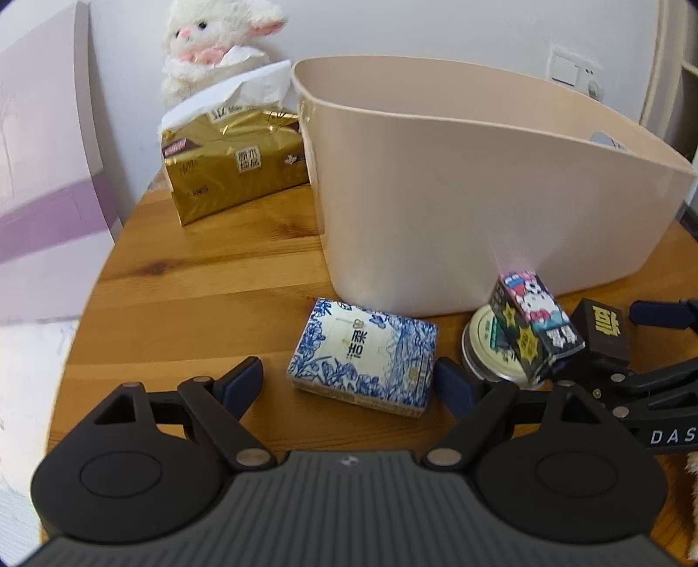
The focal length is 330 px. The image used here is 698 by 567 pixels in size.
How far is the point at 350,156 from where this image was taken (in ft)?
0.357

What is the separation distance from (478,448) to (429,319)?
124 millimetres

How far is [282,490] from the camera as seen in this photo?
5.0 centimetres

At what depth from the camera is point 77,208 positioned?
1.205 feet

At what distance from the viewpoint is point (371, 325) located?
15.8 cm

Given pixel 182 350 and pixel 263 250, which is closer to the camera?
pixel 182 350

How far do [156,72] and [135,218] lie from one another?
0.926 ft

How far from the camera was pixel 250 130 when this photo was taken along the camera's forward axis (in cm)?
25.0

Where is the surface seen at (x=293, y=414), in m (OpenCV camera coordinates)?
(-0.028, 0.063, 0.149)

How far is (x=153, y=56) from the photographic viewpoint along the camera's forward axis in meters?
0.335

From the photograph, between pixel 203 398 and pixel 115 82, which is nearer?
pixel 203 398

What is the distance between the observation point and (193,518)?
4.0 centimetres

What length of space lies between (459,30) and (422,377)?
1.794 ft

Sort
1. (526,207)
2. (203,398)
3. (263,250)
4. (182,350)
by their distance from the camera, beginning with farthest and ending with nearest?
(263,250)
(182,350)
(526,207)
(203,398)

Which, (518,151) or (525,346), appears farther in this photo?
(525,346)

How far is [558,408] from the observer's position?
7.3 cm

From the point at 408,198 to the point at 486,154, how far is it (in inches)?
1.31

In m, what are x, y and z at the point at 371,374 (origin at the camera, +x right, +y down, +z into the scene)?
(0.009, 0.040, 0.141)

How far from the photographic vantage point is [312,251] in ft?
0.764

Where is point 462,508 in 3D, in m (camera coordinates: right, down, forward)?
(0.019, 0.039, 0.044)

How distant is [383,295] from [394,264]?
0.076 ft

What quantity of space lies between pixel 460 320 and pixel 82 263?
585mm

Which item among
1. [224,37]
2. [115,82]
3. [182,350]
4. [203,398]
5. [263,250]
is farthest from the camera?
[115,82]
